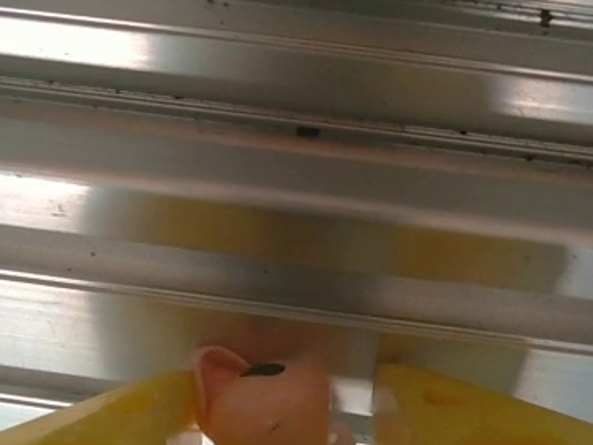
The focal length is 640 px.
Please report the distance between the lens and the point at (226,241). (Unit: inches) approx. 3.1 inches
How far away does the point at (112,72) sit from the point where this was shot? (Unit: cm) approx. 7.4 centimetres
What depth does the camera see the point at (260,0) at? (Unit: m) approx. 0.071 metres
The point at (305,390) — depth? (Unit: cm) approx. 8.5 centimetres
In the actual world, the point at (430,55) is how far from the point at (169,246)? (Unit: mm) approx. 39 millimetres
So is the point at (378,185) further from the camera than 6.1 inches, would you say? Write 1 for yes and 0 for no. 0
